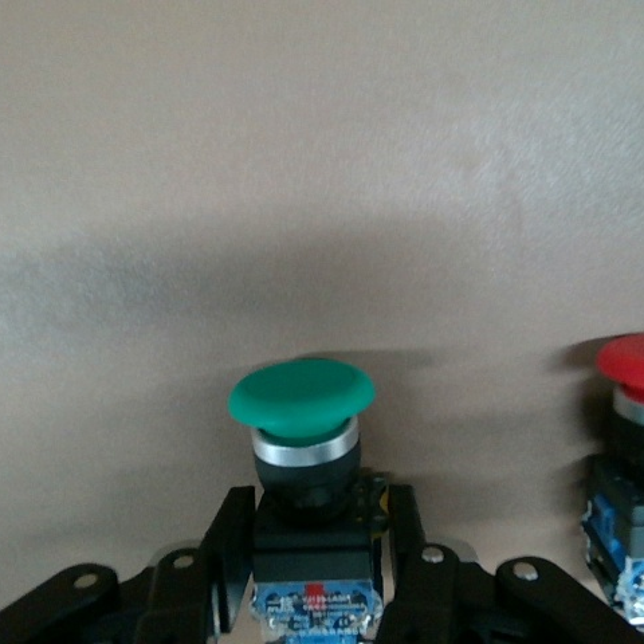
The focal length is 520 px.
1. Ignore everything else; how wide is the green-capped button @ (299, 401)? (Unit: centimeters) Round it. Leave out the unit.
4
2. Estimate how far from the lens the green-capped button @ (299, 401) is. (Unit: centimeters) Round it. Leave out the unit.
13
